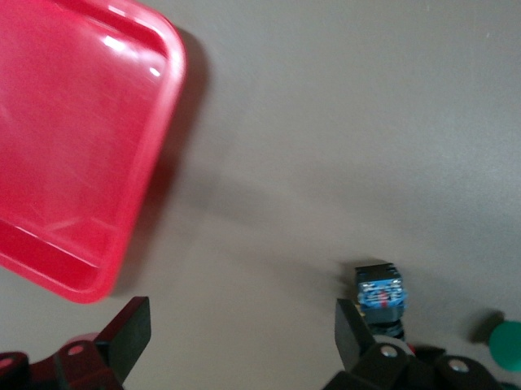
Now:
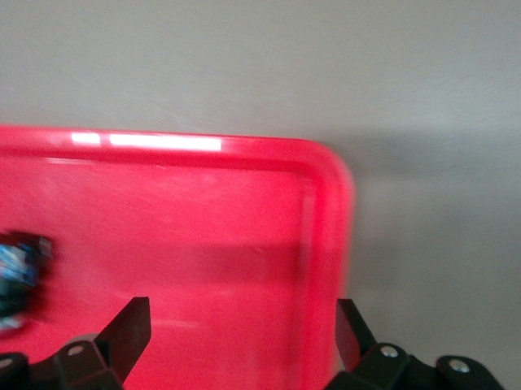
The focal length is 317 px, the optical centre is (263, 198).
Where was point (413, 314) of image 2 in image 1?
[223, 215]
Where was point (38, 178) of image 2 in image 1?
out of view
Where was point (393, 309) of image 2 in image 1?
[208, 205]
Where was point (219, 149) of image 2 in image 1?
out of view
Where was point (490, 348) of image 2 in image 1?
[276, 269]
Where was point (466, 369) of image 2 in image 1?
on the gripper
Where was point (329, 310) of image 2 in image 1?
[140, 171]
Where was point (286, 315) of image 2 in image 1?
[122, 176]
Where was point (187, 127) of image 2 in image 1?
out of view
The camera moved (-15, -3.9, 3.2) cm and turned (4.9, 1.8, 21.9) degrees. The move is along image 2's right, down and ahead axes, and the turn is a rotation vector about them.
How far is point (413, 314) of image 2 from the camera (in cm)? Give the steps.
Same point in image 1: (223, 215)
Lens distortion: small
Corrected for the turn = (223, 215) rotated by (-4.9, -1.8, -21.9) degrees = (227, 258)
Parallax in x = 227 - 413 = -186 px
Pixels from centre = 227 - 263 = -36 px
Depth = (focal length * move right - pixels from centre * move ahead) / parallax = (317 * (-15) - (-36) * 3.2) / (-186) = (-4755 - (-115.2)) / (-186) = -4639.8 / (-186) = 24.9 cm
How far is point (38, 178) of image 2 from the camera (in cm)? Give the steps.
Same point in image 1: out of view, so can't triangulate
Depth by eye: about 24.1 cm
